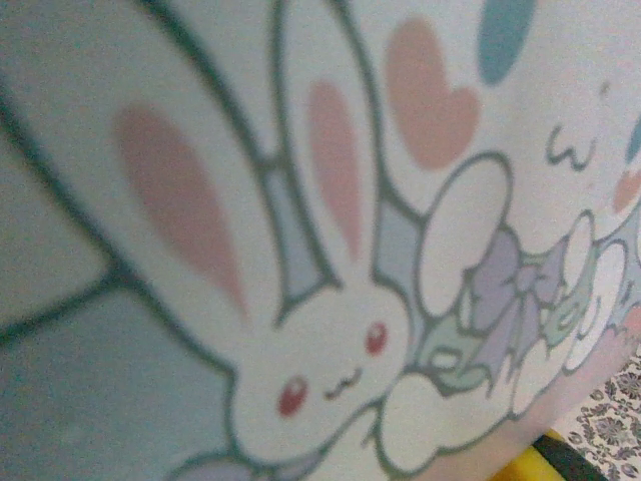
Question: Camera-to-spot at pixel [637, 370] range in m?
Answer: ~0.464 m

Question: How far is the spot at pixel [608, 384] from the spot at pixel [619, 397] in m?
Answer: ~0.016 m

Question: Depth estimate for the spot at pixel [608, 384], please. Measure in m.
Answer: ~0.476 m

Question: what is distance of the spot at pixel [619, 397] to the camera
Measure in m.
Answer: ~0.466 m

Question: Quick one: depth of the spot at pixel [611, 411] in m?
Answer: ~0.466 m

